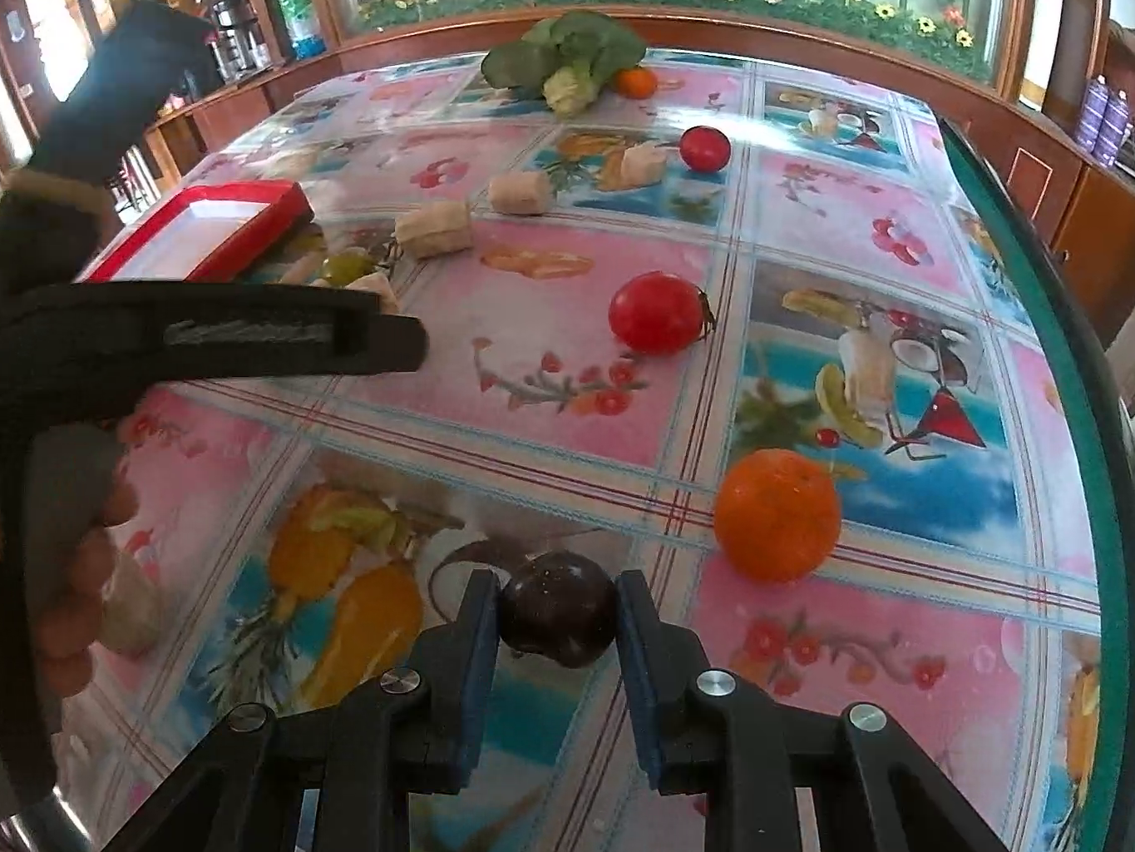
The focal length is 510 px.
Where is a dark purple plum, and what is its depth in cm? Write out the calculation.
Position in the image: (560, 613)
Endpoints: (544, 656), (577, 554)
Size in the image = √((577 - 544)² + (656 - 554)²) = 107 px
True size ≈ 2.4 cm
Depth = focal length · true size / size in the image = 510 · 2.4 / 107 = 11.4 cm
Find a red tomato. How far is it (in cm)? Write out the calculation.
Position in the image: (657, 311)
Endpoints: (636, 276), (680, 351)
Size in the image = √((680 - 636)² + (351 - 276)²) = 87 px
True size ≈ 3.1 cm
Depth = focal length · true size / size in the image = 510 · 3.1 / 87 = 18.2 cm
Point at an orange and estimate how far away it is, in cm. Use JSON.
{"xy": [777, 515], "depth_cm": 11.7}
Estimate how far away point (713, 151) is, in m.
0.25
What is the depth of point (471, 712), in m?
0.07
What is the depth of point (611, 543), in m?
0.15
